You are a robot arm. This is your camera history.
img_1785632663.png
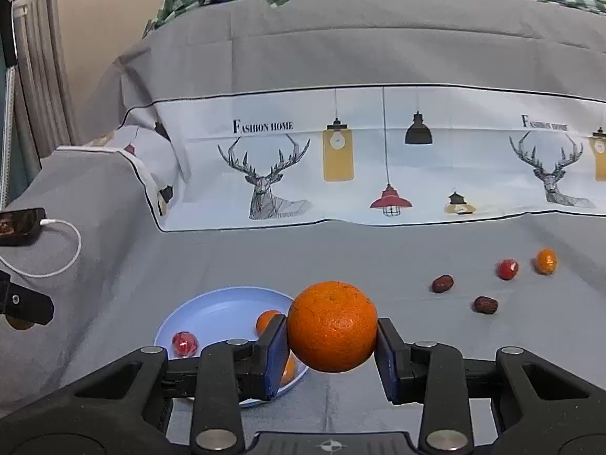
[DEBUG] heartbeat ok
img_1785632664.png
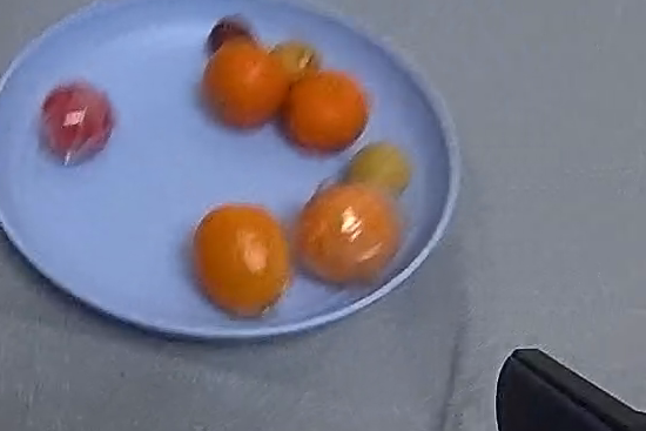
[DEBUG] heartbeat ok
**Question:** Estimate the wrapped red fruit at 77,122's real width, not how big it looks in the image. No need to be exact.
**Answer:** approx. 3 cm

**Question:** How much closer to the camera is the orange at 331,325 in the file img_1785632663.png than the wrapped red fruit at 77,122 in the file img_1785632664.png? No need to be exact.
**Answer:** 24 cm

